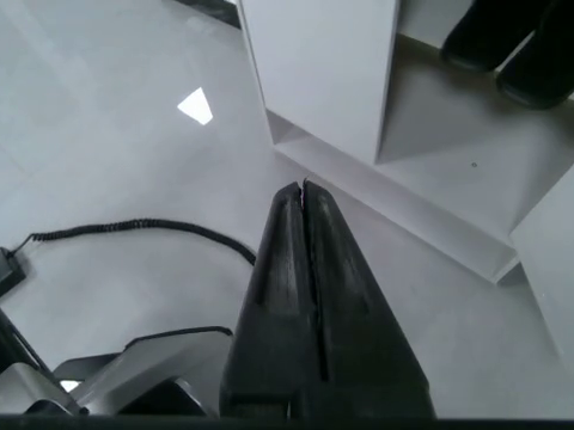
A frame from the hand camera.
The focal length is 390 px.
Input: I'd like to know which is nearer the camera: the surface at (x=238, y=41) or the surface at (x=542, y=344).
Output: the surface at (x=542, y=344)
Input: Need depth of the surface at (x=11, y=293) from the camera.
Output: 896 mm
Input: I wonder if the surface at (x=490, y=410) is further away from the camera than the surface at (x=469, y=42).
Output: yes
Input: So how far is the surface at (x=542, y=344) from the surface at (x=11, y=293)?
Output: 1089 mm
